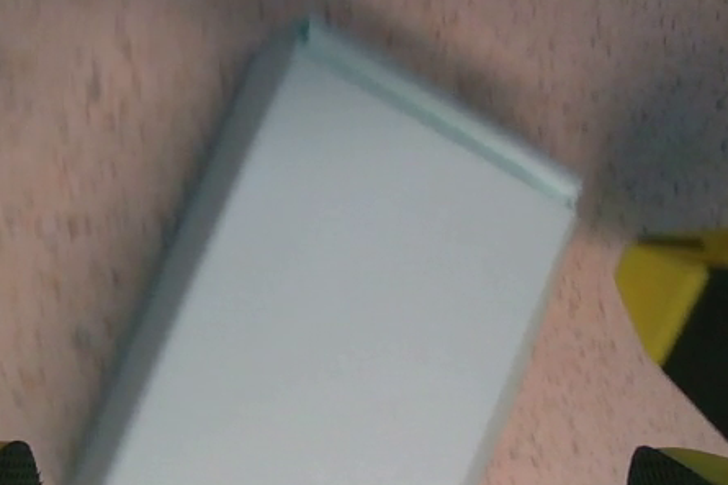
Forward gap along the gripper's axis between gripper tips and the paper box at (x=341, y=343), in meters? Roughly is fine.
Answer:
0.08 m
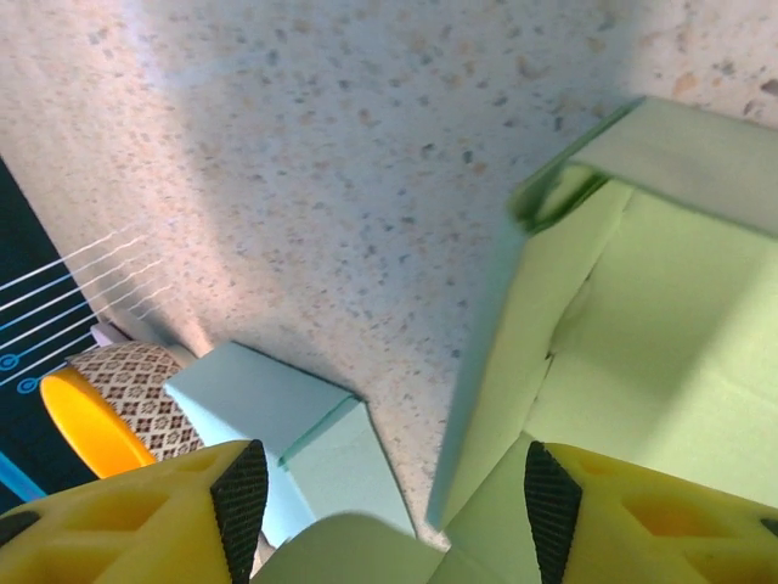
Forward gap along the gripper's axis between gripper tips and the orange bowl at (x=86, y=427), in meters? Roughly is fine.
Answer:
0.17 m
